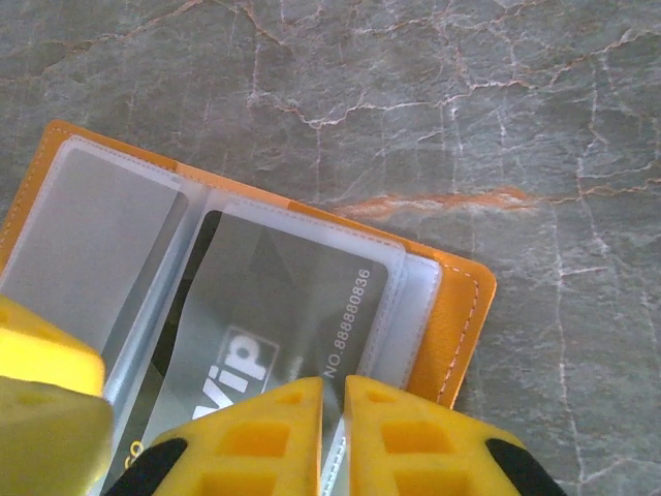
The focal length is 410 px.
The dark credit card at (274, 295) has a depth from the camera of 10.3 centimetres.
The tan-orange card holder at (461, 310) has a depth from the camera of 9.6 centimetres.
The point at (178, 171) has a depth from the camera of 13.0 centimetres.
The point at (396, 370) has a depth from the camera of 9.5 centimetres.
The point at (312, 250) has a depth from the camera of 10.4 centimetres.
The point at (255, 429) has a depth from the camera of 7.1 centimetres.
